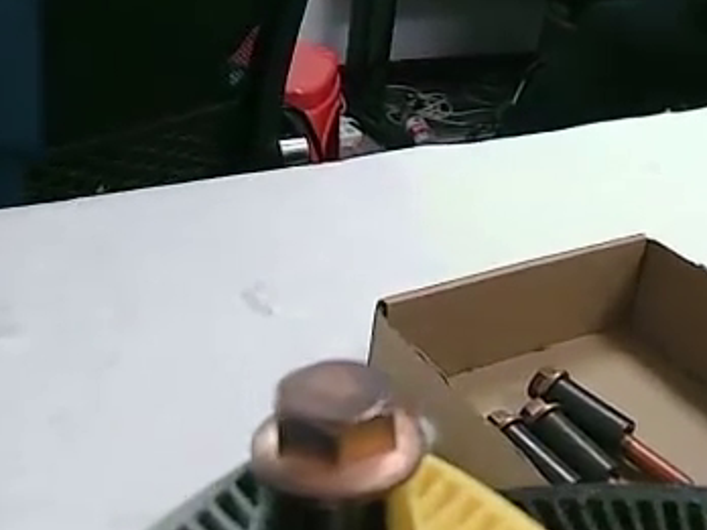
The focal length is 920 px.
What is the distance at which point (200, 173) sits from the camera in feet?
2.58

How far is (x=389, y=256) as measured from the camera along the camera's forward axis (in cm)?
46.8

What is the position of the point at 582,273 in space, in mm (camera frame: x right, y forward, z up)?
(101, 403, -4)

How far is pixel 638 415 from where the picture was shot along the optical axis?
0.38m

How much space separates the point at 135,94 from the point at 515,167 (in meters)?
0.28

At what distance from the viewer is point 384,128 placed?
198.2 centimetres

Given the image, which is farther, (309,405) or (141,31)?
(141,31)

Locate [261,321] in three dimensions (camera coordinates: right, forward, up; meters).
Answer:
(-0.041, 0.411, -0.025)

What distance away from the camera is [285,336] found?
40.5cm

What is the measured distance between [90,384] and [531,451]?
17.4 centimetres

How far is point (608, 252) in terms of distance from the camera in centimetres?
40.7

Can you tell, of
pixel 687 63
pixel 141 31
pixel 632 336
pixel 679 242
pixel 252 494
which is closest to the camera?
pixel 252 494

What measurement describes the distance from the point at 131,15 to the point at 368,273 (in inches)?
10.92

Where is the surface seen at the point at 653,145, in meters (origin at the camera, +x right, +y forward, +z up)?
(0.207, 0.629, 0.083)

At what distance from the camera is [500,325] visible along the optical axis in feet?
1.28

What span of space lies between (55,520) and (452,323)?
6.48 inches

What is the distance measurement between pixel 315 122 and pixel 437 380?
41.73 inches

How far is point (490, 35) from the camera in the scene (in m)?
2.19

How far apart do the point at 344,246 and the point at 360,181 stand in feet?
0.24

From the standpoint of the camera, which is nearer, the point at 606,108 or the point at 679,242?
the point at 679,242

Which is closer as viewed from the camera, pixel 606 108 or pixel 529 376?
pixel 529 376

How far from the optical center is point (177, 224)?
474 mm

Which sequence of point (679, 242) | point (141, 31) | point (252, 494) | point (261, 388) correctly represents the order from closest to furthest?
point (252, 494), point (261, 388), point (679, 242), point (141, 31)
